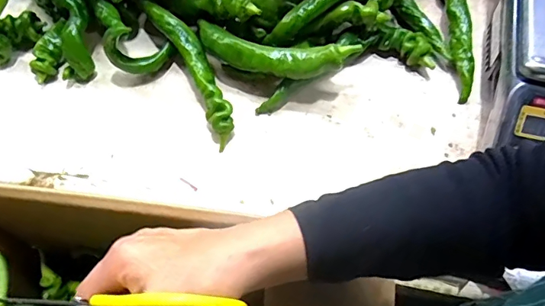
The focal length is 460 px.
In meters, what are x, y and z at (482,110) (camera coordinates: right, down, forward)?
(0.255, -0.052, 0.564)

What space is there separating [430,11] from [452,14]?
5.5cm

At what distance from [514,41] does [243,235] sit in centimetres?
38.0

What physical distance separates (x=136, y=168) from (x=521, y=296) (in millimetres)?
403

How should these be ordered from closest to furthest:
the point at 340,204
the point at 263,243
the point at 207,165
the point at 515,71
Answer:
the point at 263,243, the point at 340,204, the point at 515,71, the point at 207,165

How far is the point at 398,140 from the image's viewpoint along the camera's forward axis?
554 millimetres

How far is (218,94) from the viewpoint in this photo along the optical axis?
0.549 metres

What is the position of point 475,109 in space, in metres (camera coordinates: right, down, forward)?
(0.248, -0.053, 0.569)

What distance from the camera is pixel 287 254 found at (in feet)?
0.943

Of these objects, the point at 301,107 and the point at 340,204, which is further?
the point at 301,107

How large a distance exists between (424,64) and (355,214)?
1.114ft

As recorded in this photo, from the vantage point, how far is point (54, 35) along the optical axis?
58.3 centimetres

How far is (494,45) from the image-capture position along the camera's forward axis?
0.558 m

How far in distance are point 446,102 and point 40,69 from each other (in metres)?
0.513

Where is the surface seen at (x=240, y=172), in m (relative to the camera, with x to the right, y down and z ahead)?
(-0.038, 0.023, 0.547)

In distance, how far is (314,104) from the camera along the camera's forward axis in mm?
580

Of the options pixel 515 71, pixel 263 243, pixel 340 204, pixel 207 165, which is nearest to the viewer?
pixel 263 243

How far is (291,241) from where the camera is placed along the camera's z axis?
289mm

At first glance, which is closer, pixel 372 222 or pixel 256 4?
pixel 372 222

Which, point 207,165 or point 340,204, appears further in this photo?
point 207,165

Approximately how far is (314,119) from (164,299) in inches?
13.92

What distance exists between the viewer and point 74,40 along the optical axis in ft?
1.840

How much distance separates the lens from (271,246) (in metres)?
0.285
